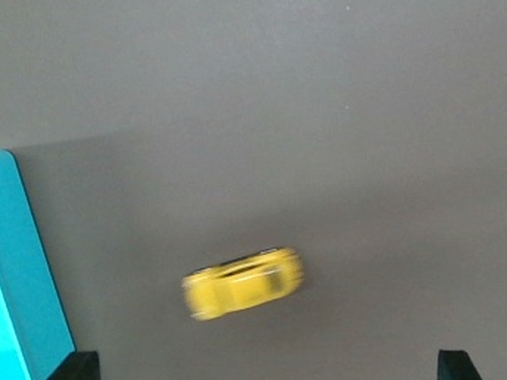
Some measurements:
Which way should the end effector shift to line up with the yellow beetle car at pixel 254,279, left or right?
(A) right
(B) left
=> (B)
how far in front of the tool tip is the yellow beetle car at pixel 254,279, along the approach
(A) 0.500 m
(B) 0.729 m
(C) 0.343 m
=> (C)
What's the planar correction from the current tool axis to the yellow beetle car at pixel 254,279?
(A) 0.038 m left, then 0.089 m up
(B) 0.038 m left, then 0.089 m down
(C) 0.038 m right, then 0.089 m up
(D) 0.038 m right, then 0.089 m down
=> (B)
